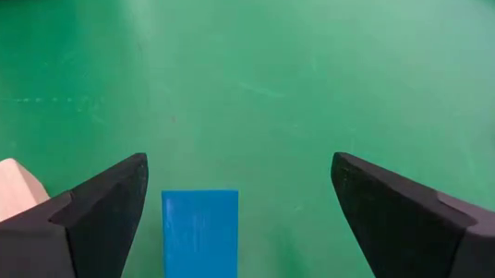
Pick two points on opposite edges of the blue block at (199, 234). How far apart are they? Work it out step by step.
Real size: about 2.6 cm
Endpoints: (163, 234), (236, 234)
Size in pixels = 236 - 163 = 73 px
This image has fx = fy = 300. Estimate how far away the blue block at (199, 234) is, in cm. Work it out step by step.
Depth = focal length * real size / size in pixels = 300 * 2.6 / 73 = 10.7 cm
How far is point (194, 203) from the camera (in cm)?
10.8
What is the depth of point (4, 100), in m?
0.167
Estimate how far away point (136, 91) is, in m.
0.175
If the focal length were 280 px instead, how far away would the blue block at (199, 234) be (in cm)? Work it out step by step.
Depth = focal length * real size / size in pixels = 280 * 2.6 / 73 = 10.0 cm
